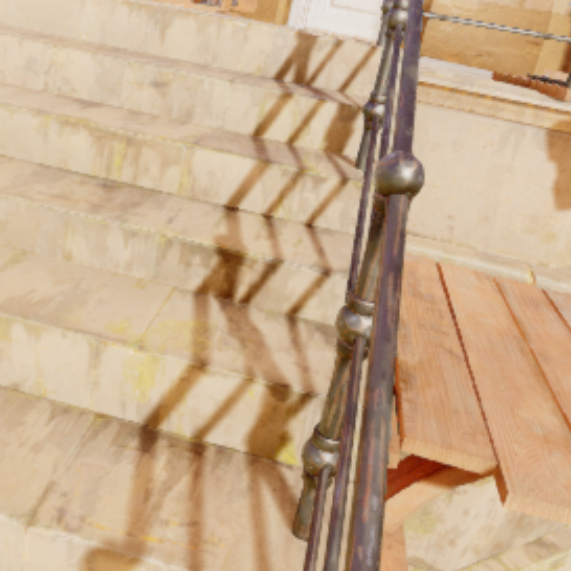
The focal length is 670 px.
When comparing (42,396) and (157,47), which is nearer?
(42,396)

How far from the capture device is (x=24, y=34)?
10.4 feet

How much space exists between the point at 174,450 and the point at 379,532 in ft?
3.74

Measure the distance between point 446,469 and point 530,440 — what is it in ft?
1.20

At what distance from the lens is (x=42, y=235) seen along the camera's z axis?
235 cm

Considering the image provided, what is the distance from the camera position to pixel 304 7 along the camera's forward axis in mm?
7328

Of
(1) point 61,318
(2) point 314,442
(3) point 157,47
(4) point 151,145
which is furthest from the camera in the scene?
(3) point 157,47

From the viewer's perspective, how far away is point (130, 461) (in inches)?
74.0

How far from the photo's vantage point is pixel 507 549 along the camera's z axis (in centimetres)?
502

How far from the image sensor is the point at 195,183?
8.88 ft

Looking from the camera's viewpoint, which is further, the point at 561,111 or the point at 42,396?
the point at 561,111

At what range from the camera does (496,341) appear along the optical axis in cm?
297

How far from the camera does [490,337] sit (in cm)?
300

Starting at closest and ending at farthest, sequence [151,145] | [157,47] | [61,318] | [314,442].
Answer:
[314,442] → [61,318] → [151,145] → [157,47]

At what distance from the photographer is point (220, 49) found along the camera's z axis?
134 inches

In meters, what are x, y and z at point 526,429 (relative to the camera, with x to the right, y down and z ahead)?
(0.78, 0.46, 2.37)

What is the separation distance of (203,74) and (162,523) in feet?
6.83

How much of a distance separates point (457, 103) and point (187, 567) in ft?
9.31

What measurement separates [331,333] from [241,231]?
51 centimetres

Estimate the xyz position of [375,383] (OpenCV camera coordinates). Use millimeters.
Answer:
(133, 146, 1076)

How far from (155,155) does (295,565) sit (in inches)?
65.2

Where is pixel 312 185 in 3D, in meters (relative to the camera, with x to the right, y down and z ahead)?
(0.09, -0.41, 2.66)

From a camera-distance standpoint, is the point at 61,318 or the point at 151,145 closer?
the point at 61,318
